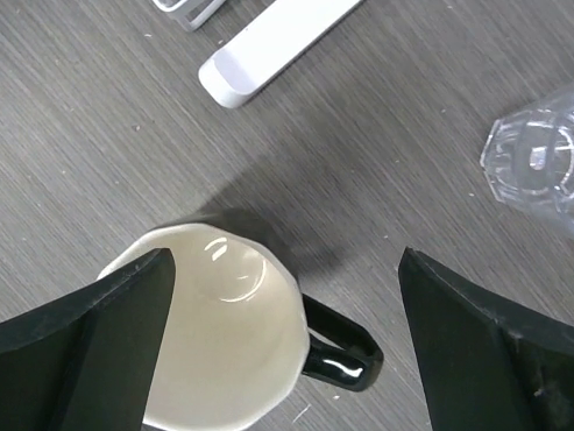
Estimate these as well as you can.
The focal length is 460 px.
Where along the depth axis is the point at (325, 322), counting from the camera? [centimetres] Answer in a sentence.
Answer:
Seen from the camera, the point at (325, 322) lies at a depth of 20.8 cm.
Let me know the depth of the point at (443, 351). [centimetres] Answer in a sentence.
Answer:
Looking through the camera, the point at (443, 351) is about 10.9 cm away.
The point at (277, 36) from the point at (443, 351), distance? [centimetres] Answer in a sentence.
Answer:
A string stretched from the point at (277, 36) to the point at (443, 351) would measure 19.0 cm.
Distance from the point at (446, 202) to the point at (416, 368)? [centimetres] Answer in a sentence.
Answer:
Measured point to point, the point at (416, 368) and the point at (446, 202) are 10.8 cm apart.
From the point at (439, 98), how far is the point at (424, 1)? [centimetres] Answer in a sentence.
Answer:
The straight-line distance between the point at (439, 98) and the point at (424, 1) is 5.6 cm.
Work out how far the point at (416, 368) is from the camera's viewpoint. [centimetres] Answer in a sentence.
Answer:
The z-distance from the camera to the point at (416, 368) is 29.1 cm.
